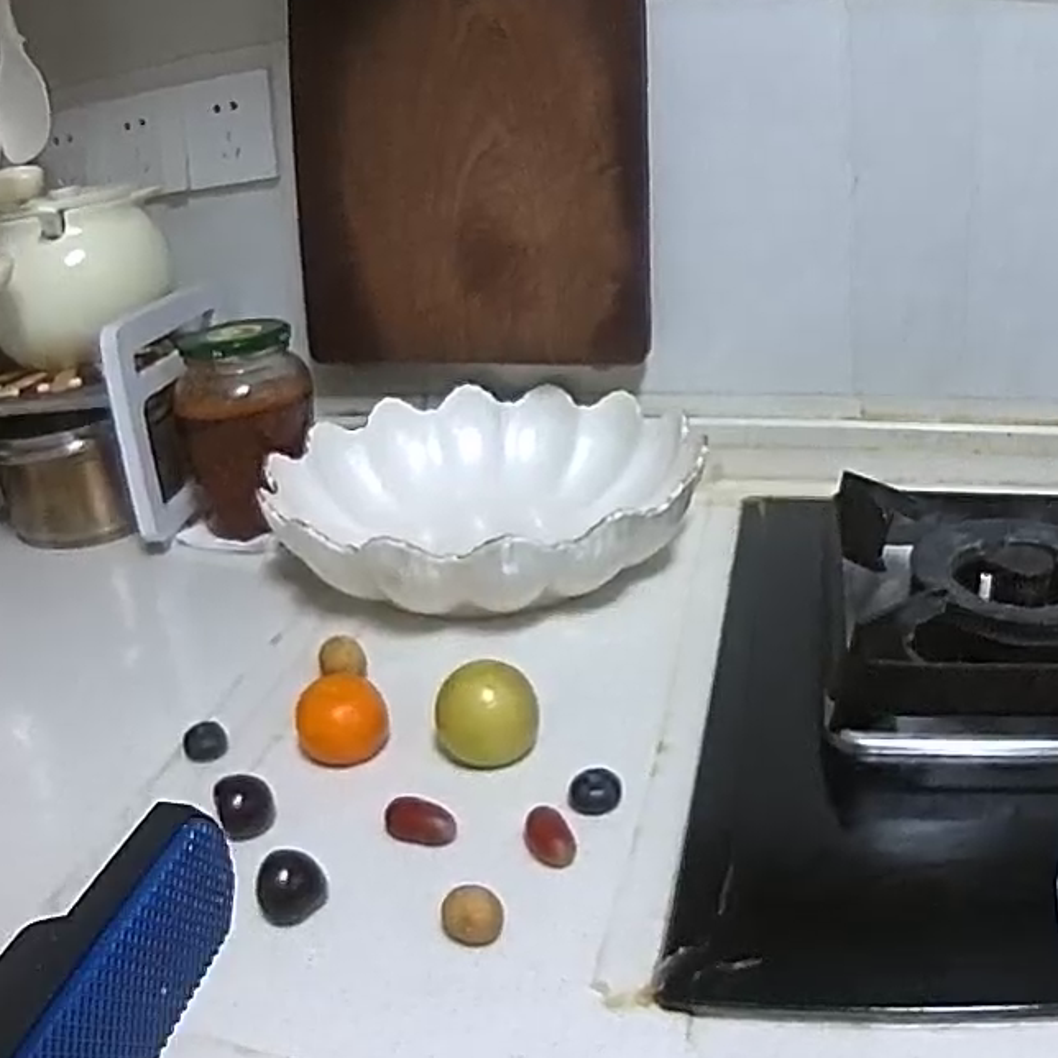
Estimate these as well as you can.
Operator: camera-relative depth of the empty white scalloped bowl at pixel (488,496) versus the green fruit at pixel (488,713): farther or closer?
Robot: farther
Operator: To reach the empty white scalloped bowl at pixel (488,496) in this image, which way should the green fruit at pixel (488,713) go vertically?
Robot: up
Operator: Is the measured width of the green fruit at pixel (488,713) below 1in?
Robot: no
